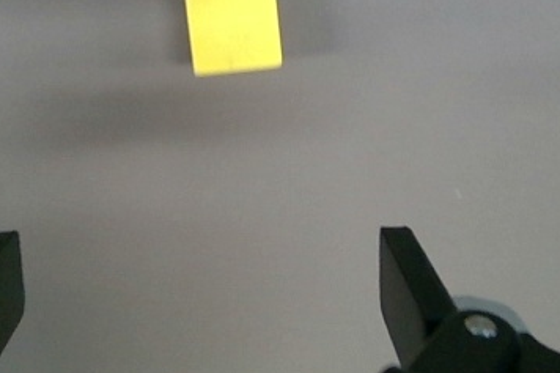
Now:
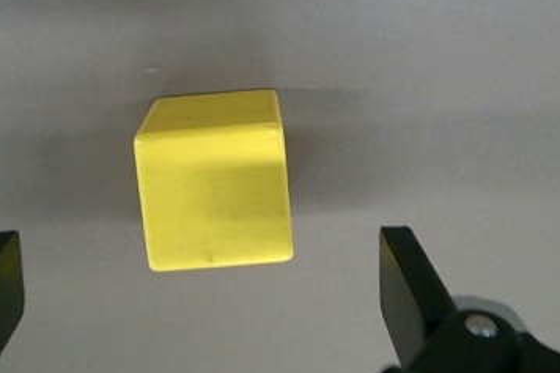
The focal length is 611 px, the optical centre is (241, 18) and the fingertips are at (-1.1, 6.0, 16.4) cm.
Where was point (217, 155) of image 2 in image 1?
out of view
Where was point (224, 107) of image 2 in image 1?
out of view
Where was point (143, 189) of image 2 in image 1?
[191, 21]
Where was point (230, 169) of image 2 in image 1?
[242, 8]
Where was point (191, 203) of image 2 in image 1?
[219, 30]
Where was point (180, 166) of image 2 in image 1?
[213, 6]
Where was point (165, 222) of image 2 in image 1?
[204, 42]
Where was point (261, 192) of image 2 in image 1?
[262, 23]
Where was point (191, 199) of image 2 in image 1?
[219, 28]
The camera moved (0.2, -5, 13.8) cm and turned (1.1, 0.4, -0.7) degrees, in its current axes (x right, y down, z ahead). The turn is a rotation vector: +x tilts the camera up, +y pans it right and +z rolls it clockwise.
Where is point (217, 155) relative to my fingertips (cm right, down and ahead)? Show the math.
Same point in image 1: out of view, so can't triangulate
Estimated depth ≈ 20.6 cm
Right of the camera = (x - centre x) · depth / focal length = (217 - 241) · 20.6 / 611 = -0.8 cm
Down from the camera = (y - centre y) · depth / focal length = (155 - 18) · 20.6 / 611 = 4.6 cm
From the fingertips = (right, down, depth) - fingertips = (-0.8, 4.6, 20.6) - (-1.1, 6.0, 16.4) = (0.3, -1.4, 4.2) cm
If I closed now, would that point be between the fingertips? no
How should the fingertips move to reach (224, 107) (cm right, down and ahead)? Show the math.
Same point in image 1: out of view, so can't triangulate
Estimated depth ≈ 23.0 cm
Right of the camera = (x - centre x) · depth / focal length = (224 - 241) · 23.0 / 611 = -0.6 cm
Down from the camera = (y - centre y) · depth / focal length = (107 - 18) · 23.0 / 611 = 3.4 cm
From the fingertips = (right, down, depth) - fingertips = (-0.6, 3.4, 23.0) - (-1.1, 6.0, 16.4) = (0.5, -2.6, 6.6) cm
If I closed now, would that point be between the fingertips? no
